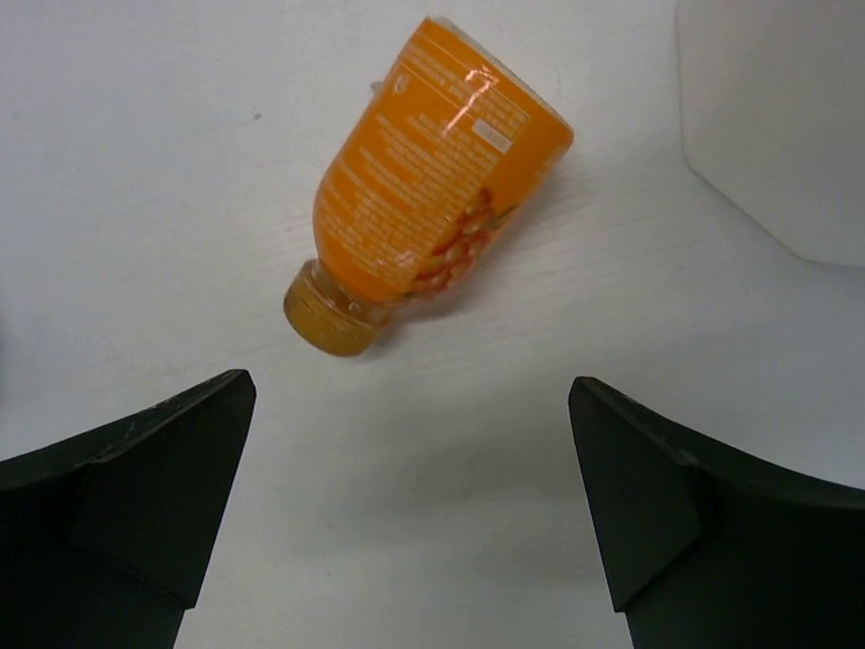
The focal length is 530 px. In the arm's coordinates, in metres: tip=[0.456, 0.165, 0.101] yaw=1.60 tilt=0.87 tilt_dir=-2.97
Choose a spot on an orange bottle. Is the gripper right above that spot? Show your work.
Orange bottle: at (452, 145)
Where the gripper would land: (450, 364)
Gap right in the picture ≈ 0.010 m
Gap up in the picture ≈ 0.072 m
Picture right, in the arm's axes = (cos(yaw), sin(yaw)) = (cos(1.60), sin(1.60)) = (-0.029, 1.000)
Picture up, in the arm's axes = (-sin(yaw), cos(yaw)) = (-1.000, -0.029)
Move = gap right * picture right + gap up * picture up = 0.010 * (-0.029, 1.000) + 0.072 * (-1.000, -0.029) = (-0.072, 0.008) m
Target = tip + move = (0.456, 0.165) + (-0.072, 0.008) = (0.384, 0.173) m
Length of the move = sqrt((-0.072)^2 + 0.008^2) = 0.072 m
Lined up (within 0.02 m)? 0.072 >= 0.02, so no
